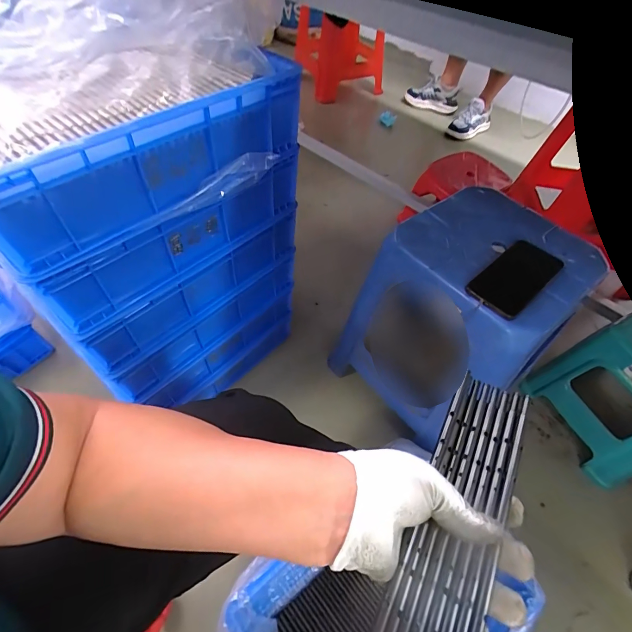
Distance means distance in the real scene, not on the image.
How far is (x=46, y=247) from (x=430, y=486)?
41.2 cm

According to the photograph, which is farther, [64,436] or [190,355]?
[190,355]

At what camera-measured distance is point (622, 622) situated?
621 mm

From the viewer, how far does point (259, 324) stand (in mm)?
750

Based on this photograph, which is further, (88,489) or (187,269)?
(187,269)

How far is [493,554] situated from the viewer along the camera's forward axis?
0.23 metres

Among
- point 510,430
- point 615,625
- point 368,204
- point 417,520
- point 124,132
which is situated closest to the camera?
point 417,520

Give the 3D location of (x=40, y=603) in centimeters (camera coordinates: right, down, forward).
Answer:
(-21.3, 22.2, 27.1)

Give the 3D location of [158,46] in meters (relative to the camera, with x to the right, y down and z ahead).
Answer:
(-0.190, -0.326, 0.424)

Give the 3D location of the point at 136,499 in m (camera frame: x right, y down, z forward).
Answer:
(-0.114, 0.117, 0.223)

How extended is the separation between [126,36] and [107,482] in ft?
1.58

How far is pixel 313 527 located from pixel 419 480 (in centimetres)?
7.2

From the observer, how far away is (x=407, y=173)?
1645mm

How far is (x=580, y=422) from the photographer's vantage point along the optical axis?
2.479 feet

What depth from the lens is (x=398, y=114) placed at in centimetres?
148.6

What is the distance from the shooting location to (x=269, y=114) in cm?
45.3

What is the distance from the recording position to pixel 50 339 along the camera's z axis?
861mm

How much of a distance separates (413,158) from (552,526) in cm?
146.7

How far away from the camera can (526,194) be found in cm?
119.6

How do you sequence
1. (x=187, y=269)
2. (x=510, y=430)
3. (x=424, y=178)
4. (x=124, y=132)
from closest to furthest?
1. (x=510, y=430)
2. (x=124, y=132)
3. (x=187, y=269)
4. (x=424, y=178)

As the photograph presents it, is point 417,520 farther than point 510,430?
No

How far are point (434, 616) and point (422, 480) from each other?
0.09m

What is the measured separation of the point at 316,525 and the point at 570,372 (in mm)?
768
